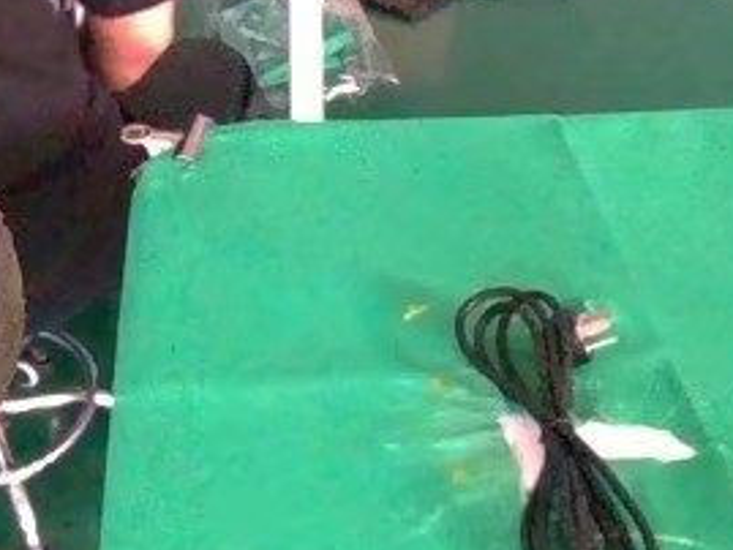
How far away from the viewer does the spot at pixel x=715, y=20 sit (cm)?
254.3

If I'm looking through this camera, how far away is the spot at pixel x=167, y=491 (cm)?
66.7

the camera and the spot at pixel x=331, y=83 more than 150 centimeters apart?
Yep

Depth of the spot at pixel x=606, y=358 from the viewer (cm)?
75.0

